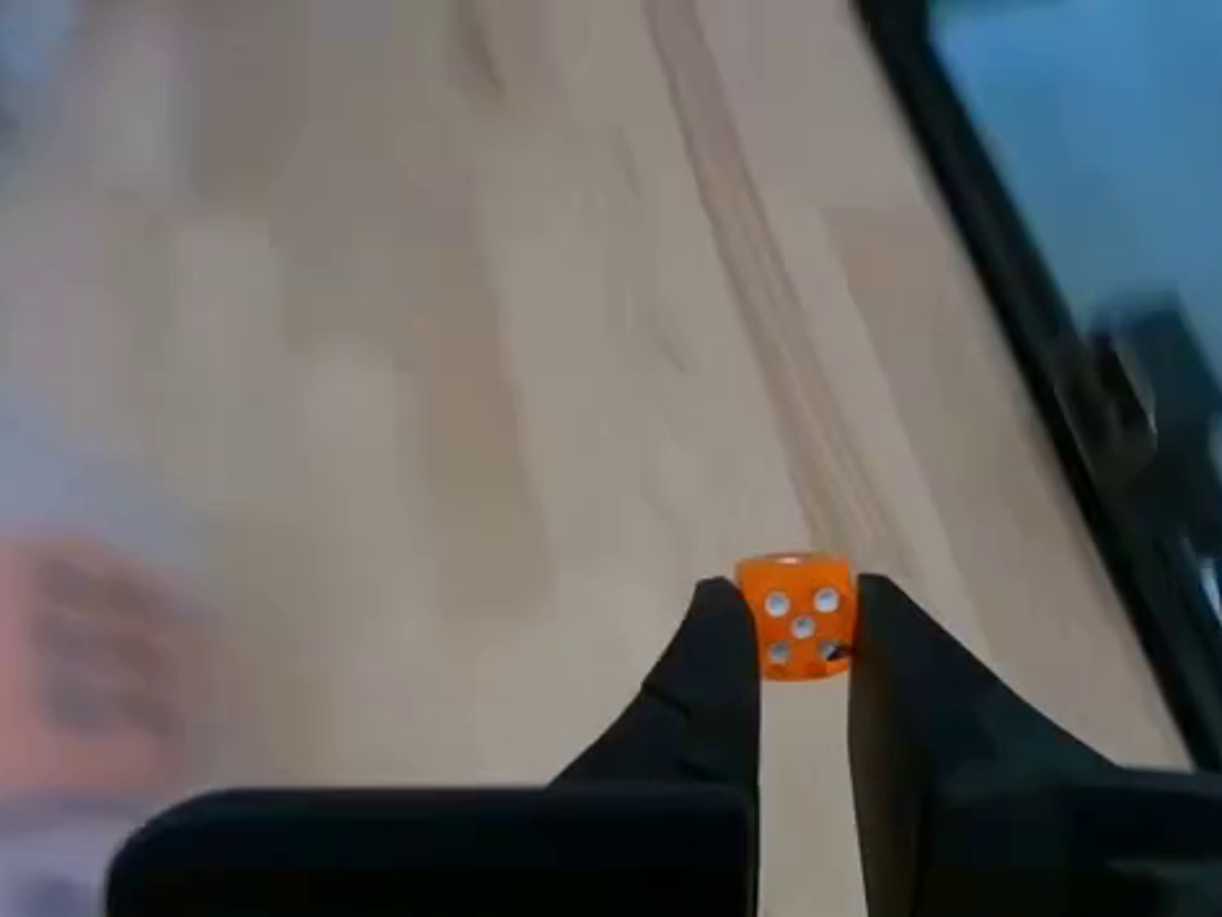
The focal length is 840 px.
How wide does the small orange die near (x=794, y=582) measure? Answer in centimeters.
I'd say 1 cm.
how far away is the small orange die near (x=794, y=582) from the camera in this shot
Answer in centimeters.
It's about 10 cm away.
